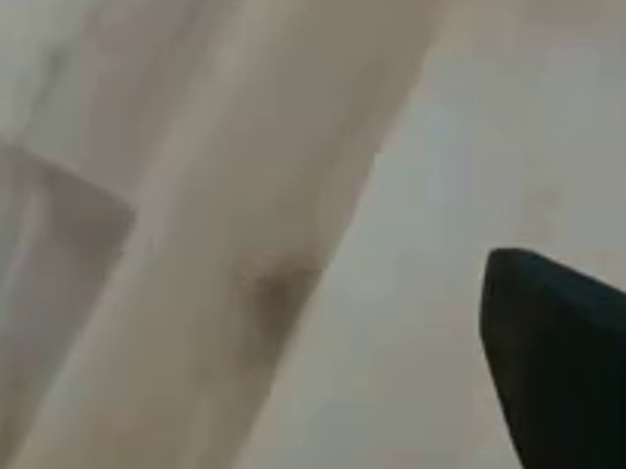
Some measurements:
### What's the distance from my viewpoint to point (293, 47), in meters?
About 0.243 meters from the camera.

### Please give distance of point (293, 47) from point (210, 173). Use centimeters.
My estimate is 3.8 centimeters.

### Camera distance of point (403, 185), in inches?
Close to 9.6 inches.

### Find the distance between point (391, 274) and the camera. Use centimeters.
That's 24.1 centimeters.

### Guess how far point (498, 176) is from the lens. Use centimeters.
Around 25.1 centimeters.

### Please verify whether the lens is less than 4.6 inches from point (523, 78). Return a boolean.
False

